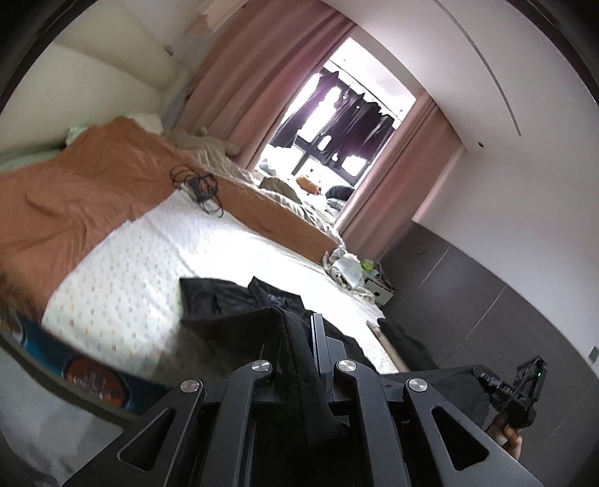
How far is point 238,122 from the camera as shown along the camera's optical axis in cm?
155.1

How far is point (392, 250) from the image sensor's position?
94.31 inches

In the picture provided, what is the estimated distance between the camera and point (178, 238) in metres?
0.633

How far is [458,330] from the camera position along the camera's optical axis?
1423 mm

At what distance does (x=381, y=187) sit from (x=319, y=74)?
4.609 feet

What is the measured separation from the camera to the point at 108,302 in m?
0.286

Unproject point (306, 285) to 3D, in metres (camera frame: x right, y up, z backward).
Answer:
(0.023, -0.105, -0.953)

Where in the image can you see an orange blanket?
[94, 180]

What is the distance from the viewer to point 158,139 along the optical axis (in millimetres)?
858

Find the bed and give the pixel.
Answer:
[232, 247]

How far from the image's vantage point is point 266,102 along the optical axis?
147.5 cm

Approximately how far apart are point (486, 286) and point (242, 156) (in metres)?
2.218

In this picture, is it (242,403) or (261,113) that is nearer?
(242,403)

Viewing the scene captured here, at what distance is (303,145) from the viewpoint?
258.5cm

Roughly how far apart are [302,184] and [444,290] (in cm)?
187.0

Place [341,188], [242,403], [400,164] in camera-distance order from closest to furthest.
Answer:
[242,403] → [400,164] → [341,188]

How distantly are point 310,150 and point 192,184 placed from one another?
210.5 centimetres

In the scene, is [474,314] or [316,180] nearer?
[474,314]

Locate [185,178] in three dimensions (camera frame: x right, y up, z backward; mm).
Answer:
(-528, 373, -902)
